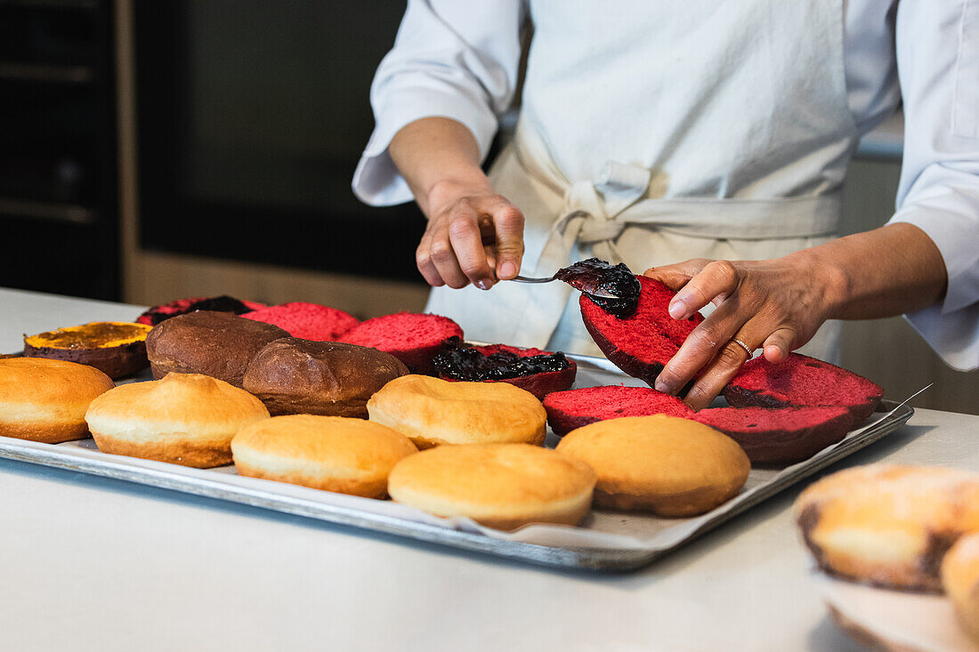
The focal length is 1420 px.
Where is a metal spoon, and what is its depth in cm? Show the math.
Position in the image: (554, 278)
Edge pixels: (509, 279), (617, 297)
Apparent size = sqrt((617 - 509)^2 + (297 - 279)^2) = 109 px
True size: about 6.5 cm
Distance = focal length * true size / apparent size = 1420 * 6.5 / 109 = 84.7 cm
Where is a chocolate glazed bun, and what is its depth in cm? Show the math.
Position in the image: (319, 377)
Edge pixels: (245, 377), (408, 371)
Apparent size = sqrt((408 - 245)^2 + (377 - 371)^2) = 163 px
True size: about 8.8 cm
Distance = focal length * true size / apparent size = 1420 * 8.8 / 163 = 76.7 cm
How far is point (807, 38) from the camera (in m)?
1.01
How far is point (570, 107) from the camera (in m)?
1.10
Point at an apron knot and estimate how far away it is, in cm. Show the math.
Position in the image: (603, 202)
Edge pixels: (561, 229), (644, 167)
Apparent size = sqrt((644 - 561)^2 + (229 - 167)^2) = 104 px
True size: about 7.7 cm
Distance = focal length * true size / apparent size = 1420 * 7.7 / 104 = 105.1 cm
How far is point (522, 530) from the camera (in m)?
0.62
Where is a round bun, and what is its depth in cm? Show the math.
Position in the image: (496, 485)
Edge pixels: (388, 478), (594, 488)
Apparent size = sqrt((594 - 388)^2 + (488 - 478)^2) = 206 px
True size: about 9.3 cm
Distance = focal length * true size / apparent size = 1420 * 9.3 / 206 = 64.1 cm
